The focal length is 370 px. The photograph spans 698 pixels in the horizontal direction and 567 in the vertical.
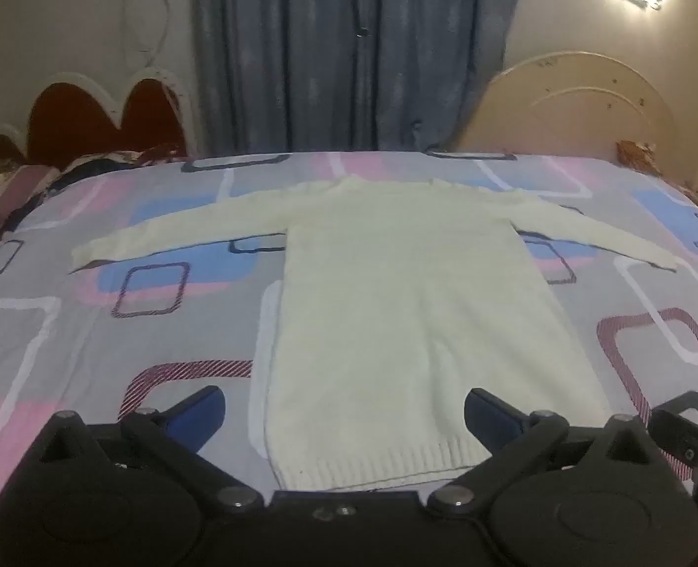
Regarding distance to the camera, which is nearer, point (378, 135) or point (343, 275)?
point (343, 275)

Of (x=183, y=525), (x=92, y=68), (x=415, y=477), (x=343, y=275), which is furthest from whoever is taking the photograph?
(x=92, y=68)

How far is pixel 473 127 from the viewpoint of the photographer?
1.479 meters

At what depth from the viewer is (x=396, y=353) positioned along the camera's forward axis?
36.4 centimetres

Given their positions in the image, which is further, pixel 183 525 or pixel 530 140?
pixel 530 140

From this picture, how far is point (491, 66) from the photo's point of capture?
1307mm

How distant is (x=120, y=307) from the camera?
44.8cm

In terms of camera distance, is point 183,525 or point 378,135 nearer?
point 183,525

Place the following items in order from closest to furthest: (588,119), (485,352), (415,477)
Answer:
(415,477)
(485,352)
(588,119)

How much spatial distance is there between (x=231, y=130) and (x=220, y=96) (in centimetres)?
16.4

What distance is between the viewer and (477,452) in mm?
264

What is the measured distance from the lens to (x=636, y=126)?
4.750ft

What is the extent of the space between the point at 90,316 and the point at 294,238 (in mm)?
334

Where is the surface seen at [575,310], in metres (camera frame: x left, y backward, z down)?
(-0.280, -0.393, 0.030)

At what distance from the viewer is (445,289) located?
0.439 metres

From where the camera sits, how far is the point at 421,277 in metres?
0.461

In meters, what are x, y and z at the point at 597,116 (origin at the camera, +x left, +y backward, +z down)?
(-1.277, -1.439, -0.882)

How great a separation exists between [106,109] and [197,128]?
52.4 centimetres

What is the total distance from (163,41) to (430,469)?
70.26 inches

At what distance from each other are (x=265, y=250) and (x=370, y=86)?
1123 millimetres

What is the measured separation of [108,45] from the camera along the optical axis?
1.165 m

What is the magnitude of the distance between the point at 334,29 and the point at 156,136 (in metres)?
0.918

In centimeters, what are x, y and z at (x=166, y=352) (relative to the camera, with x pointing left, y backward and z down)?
(21.0, -38.1, 7.7)
